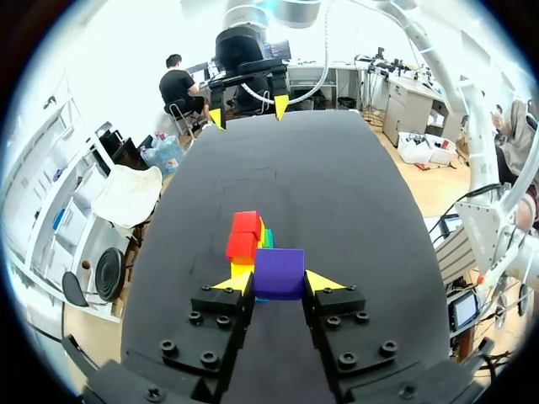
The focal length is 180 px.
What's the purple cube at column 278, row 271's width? 3.1 cm
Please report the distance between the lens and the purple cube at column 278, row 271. 10.2 cm
